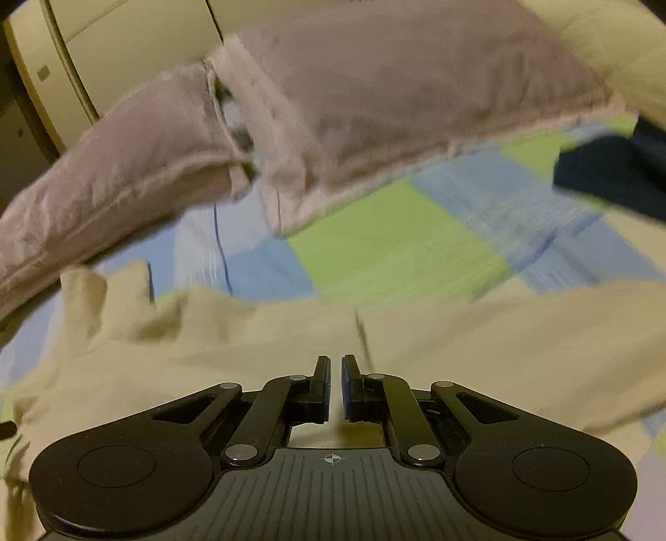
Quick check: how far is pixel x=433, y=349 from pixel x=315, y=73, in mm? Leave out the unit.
378
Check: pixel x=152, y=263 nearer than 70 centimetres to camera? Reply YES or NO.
YES.
